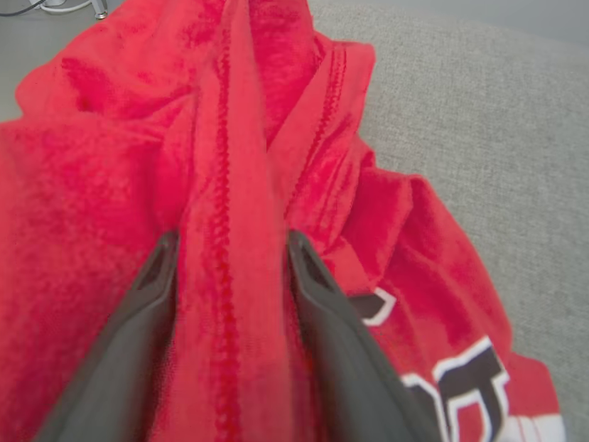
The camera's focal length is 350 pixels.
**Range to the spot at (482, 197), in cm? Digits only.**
15.9

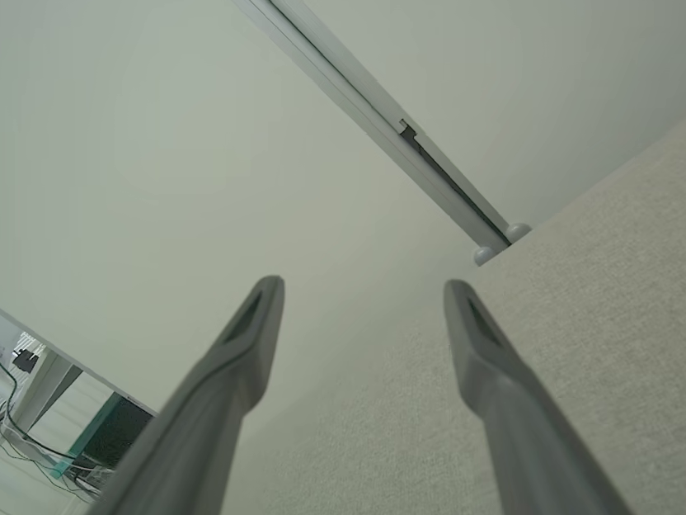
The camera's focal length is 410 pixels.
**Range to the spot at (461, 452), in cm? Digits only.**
25.0

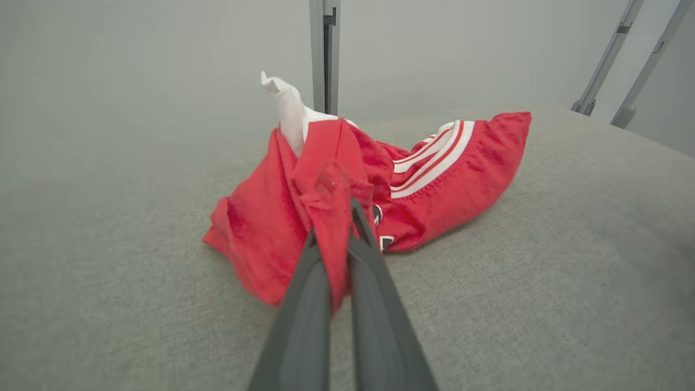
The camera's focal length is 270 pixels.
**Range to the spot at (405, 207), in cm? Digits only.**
19.7

